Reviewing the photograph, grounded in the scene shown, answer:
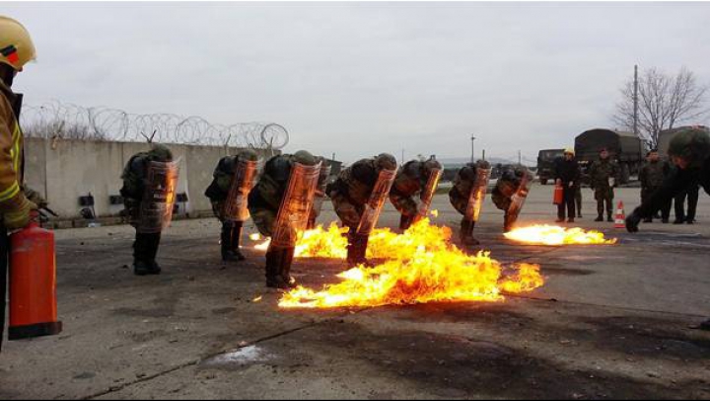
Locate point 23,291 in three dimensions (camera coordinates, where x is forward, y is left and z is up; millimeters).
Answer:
(3086, 1812, -498)

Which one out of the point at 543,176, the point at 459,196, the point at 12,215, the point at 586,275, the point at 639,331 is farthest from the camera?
the point at 543,176

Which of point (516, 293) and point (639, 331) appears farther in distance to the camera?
point (516, 293)

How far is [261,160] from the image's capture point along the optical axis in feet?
27.1

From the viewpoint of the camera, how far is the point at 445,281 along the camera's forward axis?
5.28m

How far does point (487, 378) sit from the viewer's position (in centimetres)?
327

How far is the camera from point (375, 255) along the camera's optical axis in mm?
8156

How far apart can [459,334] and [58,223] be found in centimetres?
1164

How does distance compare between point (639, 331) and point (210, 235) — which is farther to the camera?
point (210, 235)

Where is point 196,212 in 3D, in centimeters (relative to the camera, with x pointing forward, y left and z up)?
(1627, 456, -35)

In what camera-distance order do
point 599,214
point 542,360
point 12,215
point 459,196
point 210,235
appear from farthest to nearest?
point 599,214, point 210,235, point 459,196, point 542,360, point 12,215

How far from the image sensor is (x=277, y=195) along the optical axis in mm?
5711

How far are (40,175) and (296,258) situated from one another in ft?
27.1

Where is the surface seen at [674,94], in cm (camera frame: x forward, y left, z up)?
(4497, -2547, 844)

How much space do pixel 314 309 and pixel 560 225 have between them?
29.3 ft

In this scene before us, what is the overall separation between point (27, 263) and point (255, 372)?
141 cm

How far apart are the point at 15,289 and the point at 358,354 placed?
205 centimetres

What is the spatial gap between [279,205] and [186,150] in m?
11.6

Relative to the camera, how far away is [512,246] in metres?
9.20

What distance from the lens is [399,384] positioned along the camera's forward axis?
317 cm

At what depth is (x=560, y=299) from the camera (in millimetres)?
5336

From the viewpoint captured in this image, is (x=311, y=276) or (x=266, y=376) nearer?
(x=266, y=376)

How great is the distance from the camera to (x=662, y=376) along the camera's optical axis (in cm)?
332
